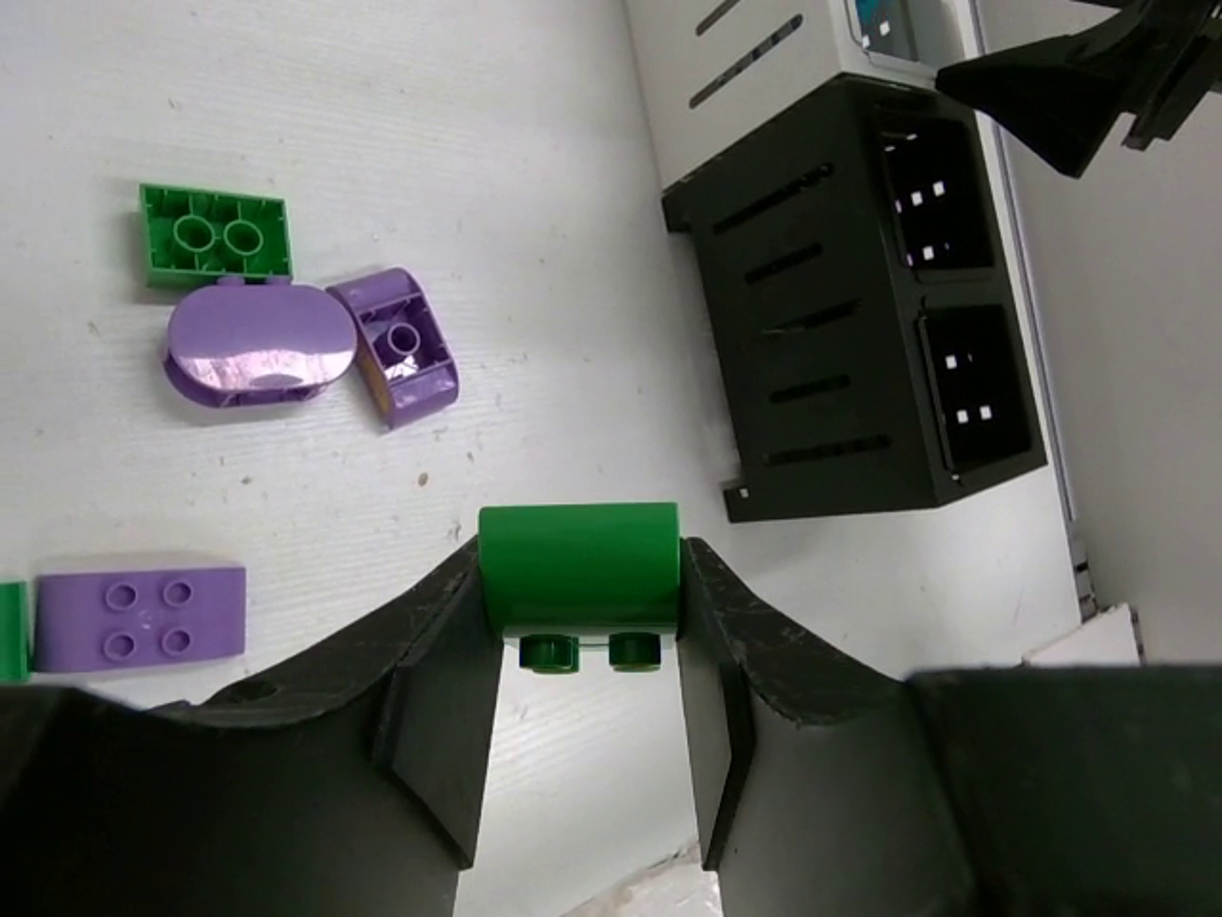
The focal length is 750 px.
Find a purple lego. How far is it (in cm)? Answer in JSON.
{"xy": [100, 621], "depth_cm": 23.8}
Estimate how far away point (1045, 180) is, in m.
0.70
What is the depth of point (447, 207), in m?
0.34
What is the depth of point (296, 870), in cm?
6.0
